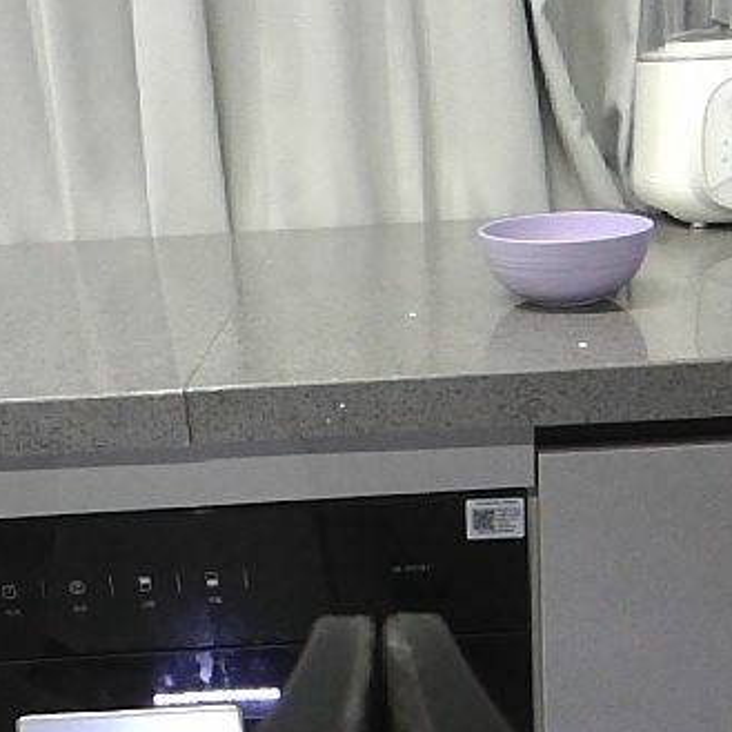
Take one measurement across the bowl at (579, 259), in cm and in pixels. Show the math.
Actual span ≈ 11.4 cm
Edge pixels: (488, 259), (641, 259)
Span in pixels = 641 − 488 = 153 px
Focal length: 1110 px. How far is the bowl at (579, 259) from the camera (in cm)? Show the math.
Distance = focal length × actual span ÷ span in pixels = 1110 × 11.4 ÷ 153 = 82.7 cm
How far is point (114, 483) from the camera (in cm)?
75.4
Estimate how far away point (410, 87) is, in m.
1.291
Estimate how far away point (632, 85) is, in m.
1.289
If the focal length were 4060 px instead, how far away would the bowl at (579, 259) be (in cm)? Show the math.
Distance = focal length × actual span ÷ span in pixels = 4060 × 11.4 ÷ 153 = 302.5 cm
